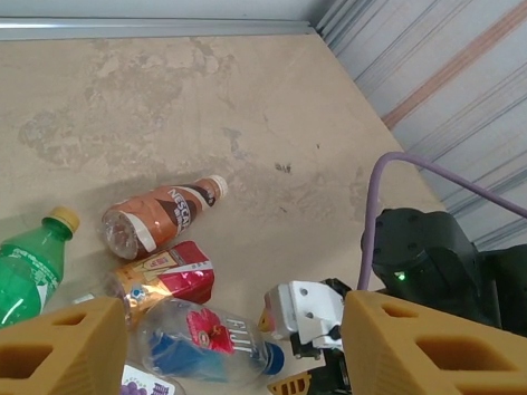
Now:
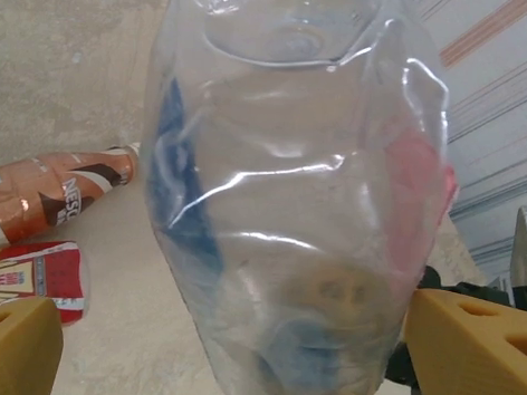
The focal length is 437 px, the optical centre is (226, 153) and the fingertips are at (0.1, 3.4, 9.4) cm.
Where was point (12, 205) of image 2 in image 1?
[152, 217]
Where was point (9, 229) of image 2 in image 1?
[154, 233]
